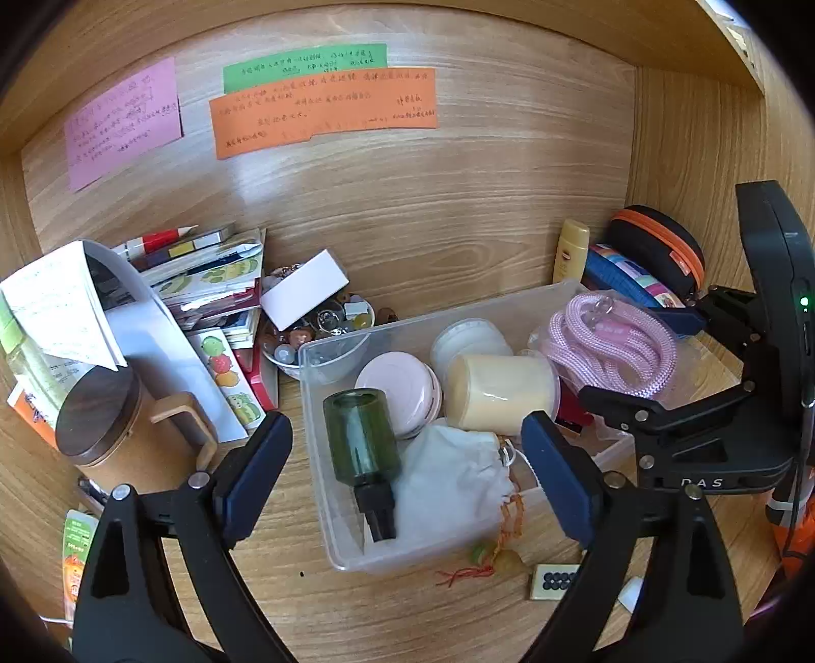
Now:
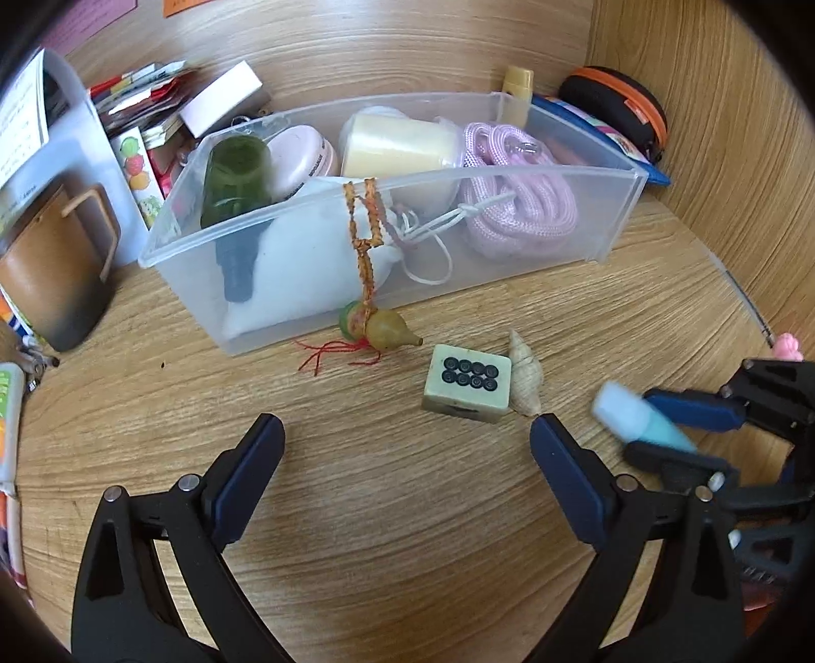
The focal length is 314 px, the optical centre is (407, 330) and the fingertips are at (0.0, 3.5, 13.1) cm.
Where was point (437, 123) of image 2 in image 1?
[534, 356]
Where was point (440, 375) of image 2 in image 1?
[541, 585]
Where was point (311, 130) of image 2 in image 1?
[415, 362]
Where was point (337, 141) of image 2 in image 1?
[434, 361]
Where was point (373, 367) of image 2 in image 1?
[491, 577]
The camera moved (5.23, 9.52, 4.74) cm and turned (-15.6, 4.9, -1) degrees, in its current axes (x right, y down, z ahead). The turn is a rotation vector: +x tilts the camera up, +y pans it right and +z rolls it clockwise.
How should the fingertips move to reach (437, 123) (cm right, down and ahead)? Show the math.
In image 1: (534, 356)
Lens distortion: too large to triangulate
Estimated depth ~ 16.4 cm
Right of the camera ~ 1.8 cm
Down from the camera ~ -12.9 cm
From the fingertips = (right, down, depth) - fingertips = (1.8, -12.9, 16.4) - (0.0, 3.5, 13.1) = (1.8, -16.4, 3.3) cm
If I closed now, would that point be between the fingertips? no
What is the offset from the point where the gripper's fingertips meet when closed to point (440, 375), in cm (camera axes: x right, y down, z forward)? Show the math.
In image 1: (541, 585)
Lens distortion: too large to triangulate
Estimated depth ~ 12.3 cm
Right of the camera = (x - centre x) * depth / focal length = (440 - 407) * 12.3 / 314 = 1.3 cm
Down from the camera = (y - centre y) * depth / focal length = (375 - 330) * 12.3 / 314 = 1.8 cm
From the fingertips = (right, down, depth) - fingertips = (1.3, 1.8, 12.3) - (0.0, 3.5, 13.1) = (1.3, -1.7, -0.8) cm
If I closed now, would that point be between the fingertips? no
